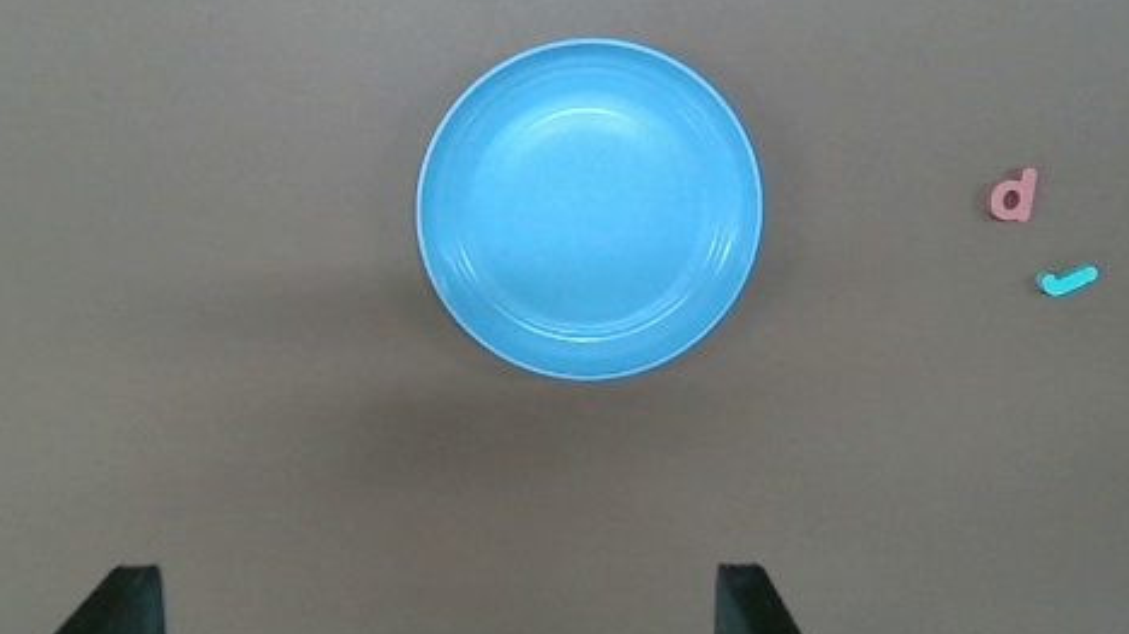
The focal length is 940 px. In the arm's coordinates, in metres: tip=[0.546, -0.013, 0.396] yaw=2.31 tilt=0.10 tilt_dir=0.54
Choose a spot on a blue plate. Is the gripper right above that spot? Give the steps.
Blue plate: at (587, 174)
Spot straight below the gripper: (498, 212)
Gap right in the image ≈ 0.053 m
Gap up in the image ≈ 0.021 m
Image right, in the arm's axes = (cos(yaw), sin(yaw)) = (cos(2.31), sin(2.31)) = (-0.674, 0.739)
Image up, in the arm's axes = (-sin(yaw), cos(yaw)) = (-0.739, -0.674)
Move = gap right × image right + gap up × image up = 0.053 × (-0.674, 0.739) + 0.021 × (-0.739, -0.674) = (-0.051, 0.025) m
New position = tip + move = (0.546, -0.013) + (-0.051, 0.025) = (0.495, 0.012) m
Length of the move = √((-0.051)² + 0.025²) = 0.057 m
Lined up (within 0.02 m)? 0.057 ≥ 0.02, so no
